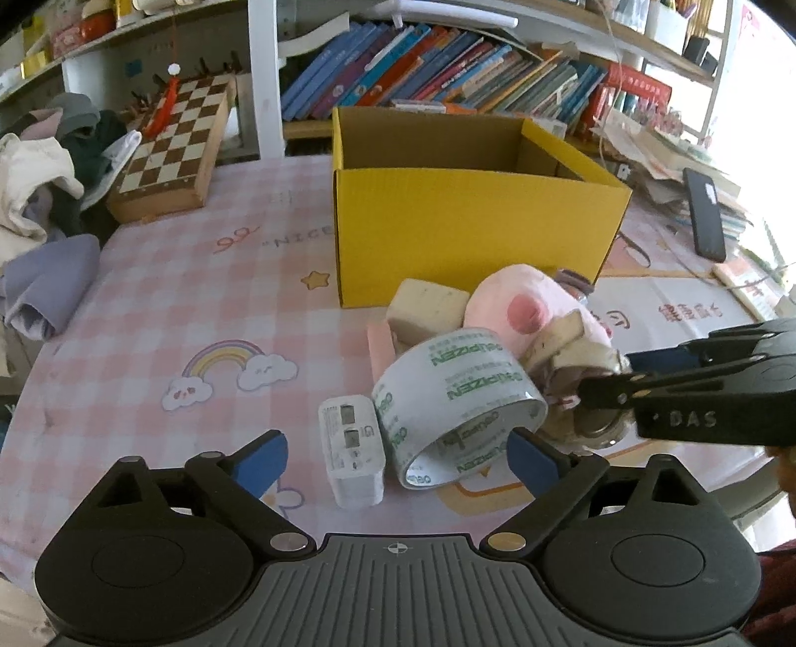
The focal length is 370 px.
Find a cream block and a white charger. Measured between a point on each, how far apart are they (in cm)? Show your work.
Cream block: at (428, 309), depth ≈ 26.3 cm
White charger: at (351, 453), depth ≈ 16.1 cm
Offset in the image plane ≈ 8.5 cm
Depth offset = 26.3 - 16.1 = 10.2 cm
Distance = sqrt(offset in the image plane^2 + depth offset^2) = sqrt(8.5^2 + 10.2^2) = 13.3 cm
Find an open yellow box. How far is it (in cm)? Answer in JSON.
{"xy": [473, 219], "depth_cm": 25.0}
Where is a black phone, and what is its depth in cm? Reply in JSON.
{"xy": [704, 214], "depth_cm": 43.7}
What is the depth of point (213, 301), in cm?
29.7
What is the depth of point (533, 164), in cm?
38.9
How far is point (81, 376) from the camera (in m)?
0.23
